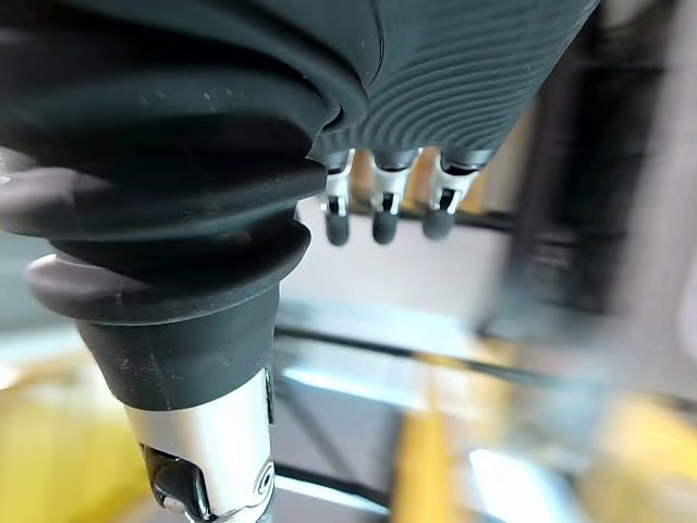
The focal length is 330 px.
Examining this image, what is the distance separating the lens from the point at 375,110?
8.0cm

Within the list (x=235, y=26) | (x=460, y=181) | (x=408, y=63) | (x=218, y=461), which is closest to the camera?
(x=235, y=26)

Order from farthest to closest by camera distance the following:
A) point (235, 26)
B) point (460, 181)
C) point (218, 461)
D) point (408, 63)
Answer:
point (460, 181) → point (218, 461) → point (408, 63) → point (235, 26)

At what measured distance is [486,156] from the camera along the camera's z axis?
0.372 ft

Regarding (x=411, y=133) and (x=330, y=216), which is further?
(x=330, y=216)

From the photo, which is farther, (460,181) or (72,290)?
(460,181)

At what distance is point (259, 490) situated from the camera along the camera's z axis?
100 mm

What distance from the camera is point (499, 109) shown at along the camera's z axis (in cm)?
8.2

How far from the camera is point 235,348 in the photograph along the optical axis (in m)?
0.07

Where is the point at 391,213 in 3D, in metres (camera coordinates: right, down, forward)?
(0.027, -0.034, 0.177)

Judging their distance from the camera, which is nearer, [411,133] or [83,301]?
[83,301]

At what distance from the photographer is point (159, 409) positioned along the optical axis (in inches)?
3.02

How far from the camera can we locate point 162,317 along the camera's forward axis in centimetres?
5.9

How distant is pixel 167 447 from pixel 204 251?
55 mm

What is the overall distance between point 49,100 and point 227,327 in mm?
47

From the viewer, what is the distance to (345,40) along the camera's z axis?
0.173ft

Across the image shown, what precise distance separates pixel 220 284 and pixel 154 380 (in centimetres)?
3.0

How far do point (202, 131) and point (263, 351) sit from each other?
0.05m

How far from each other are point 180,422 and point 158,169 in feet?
0.20

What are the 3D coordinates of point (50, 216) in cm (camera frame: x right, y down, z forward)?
(-4.2, -0.9, 4.7)

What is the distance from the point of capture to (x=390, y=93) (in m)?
0.07

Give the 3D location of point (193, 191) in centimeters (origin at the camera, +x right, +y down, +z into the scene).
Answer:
(-2.2, -1.3, 4.9)

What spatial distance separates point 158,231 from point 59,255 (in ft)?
0.08
